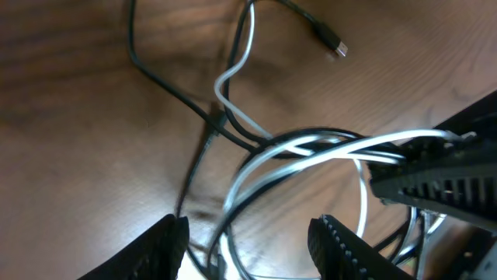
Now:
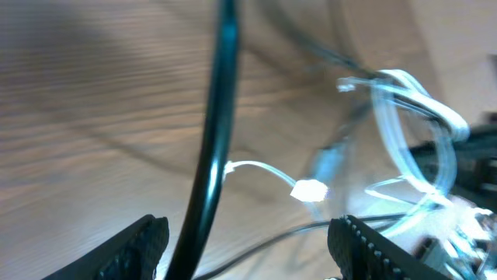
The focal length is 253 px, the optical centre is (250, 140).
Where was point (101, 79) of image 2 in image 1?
out of view
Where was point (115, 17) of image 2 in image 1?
out of view
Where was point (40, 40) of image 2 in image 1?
out of view
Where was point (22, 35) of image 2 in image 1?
out of view
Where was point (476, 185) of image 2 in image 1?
moved
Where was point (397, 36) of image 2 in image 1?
out of view
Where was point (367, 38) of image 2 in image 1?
out of view
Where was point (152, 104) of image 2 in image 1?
[19, 34]
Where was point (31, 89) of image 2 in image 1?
out of view
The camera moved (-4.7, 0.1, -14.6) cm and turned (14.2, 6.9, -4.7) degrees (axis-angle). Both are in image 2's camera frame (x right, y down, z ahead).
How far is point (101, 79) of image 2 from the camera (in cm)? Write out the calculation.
Match in image 1: out of view, so can't triangulate
Depth by eye ≈ 27.9 cm
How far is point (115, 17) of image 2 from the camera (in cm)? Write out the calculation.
Match in image 1: out of view, so can't triangulate
Depth by eye ≈ 29.8 cm
